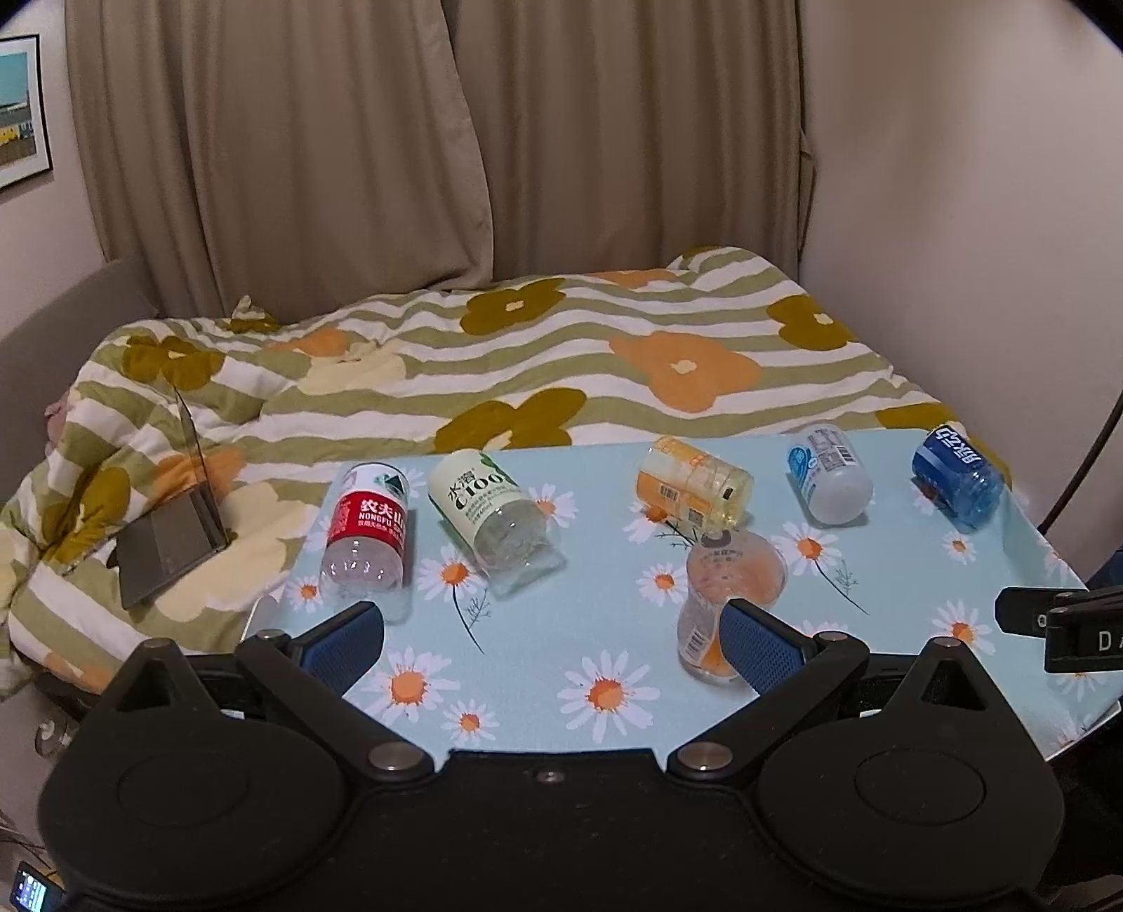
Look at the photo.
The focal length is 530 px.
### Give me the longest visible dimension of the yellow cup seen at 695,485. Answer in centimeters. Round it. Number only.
9

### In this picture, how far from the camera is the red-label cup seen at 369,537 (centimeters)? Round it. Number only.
36

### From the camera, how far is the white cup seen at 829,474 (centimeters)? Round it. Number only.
38

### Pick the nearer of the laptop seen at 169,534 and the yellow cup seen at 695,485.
yellow cup

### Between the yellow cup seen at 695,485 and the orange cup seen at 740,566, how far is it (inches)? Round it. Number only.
4

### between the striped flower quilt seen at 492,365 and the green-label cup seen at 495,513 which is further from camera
striped flower quilt

